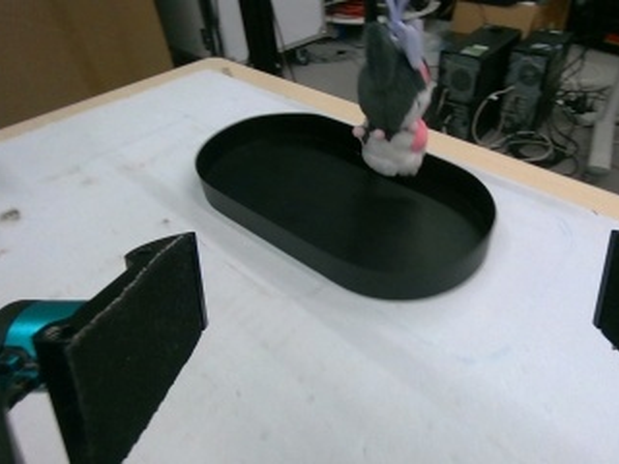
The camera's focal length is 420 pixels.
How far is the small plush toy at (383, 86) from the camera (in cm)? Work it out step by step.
Real size ≈ 5.4 cm
Edge pixels: (358, 85), (429, 90)
Size in the image = √((429 - 358)² + (90 - 85)²) = 71 px
Distance = focal length × real size / size in the image = 420 × 5.4 / 71 = 31.9 cm
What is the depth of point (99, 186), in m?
0.427
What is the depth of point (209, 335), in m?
0.286
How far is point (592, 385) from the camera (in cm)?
25.0
